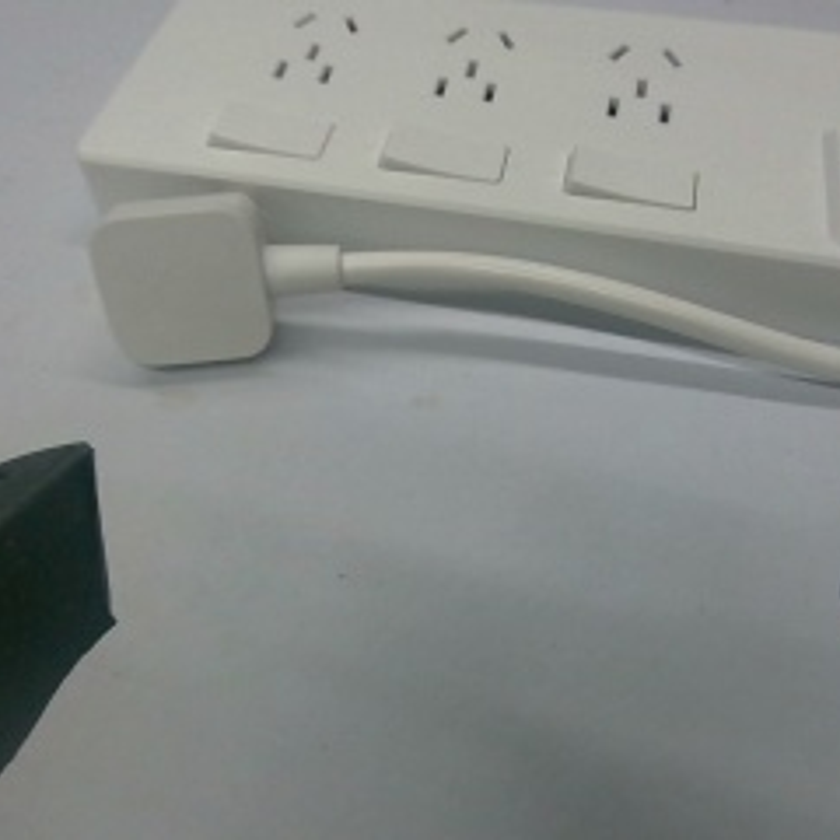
**How wide is the white plug where the fingers would close on it, in cm? Just the number.**
3.7

**Depth of the white plug from the viewer, in cm? Just the number.**
16.4

